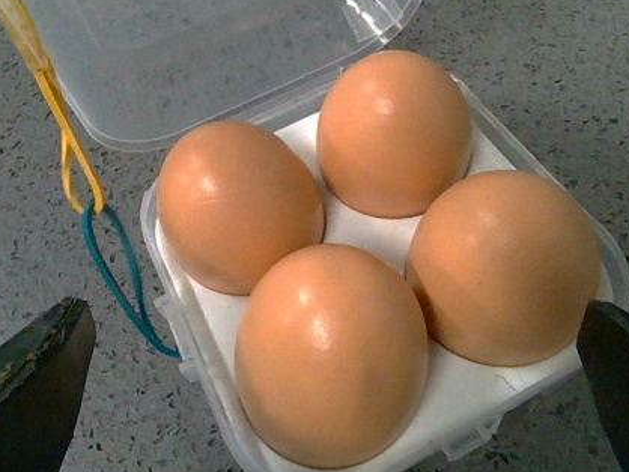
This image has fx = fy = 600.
> Which side of the open-lidded box near [479, 403] is the egg on in the image, left or right?
left
> is the egg less than 0.02 m across
True or false?
false
